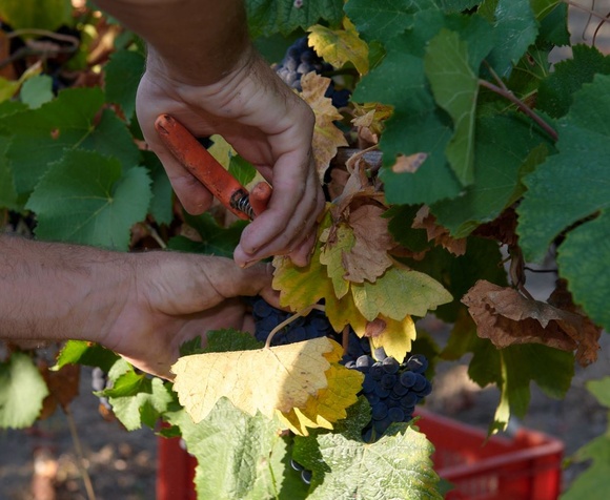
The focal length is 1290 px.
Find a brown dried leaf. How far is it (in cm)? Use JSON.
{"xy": [527, 321], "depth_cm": 77.9}
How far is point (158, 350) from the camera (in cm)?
89.9
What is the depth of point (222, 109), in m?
0.754
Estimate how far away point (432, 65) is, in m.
0.639
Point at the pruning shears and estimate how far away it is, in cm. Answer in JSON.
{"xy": [211, 170], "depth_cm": 80.9}
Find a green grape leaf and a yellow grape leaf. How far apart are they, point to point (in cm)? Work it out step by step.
Green grape leaf: pixel (420, 107), depth ≈ 67.8 cm
Yellow grape leaf: pixel (253, 377), depth ≈ 76.5 cm
Gap across the image ≈ 17.6 cm
Depth gap = 76.5 − 67.8 = 8.7 cm
Distance = √(gap across the image² + depth gap²) = √(17.6² + 8.7²) = 19.6 cm
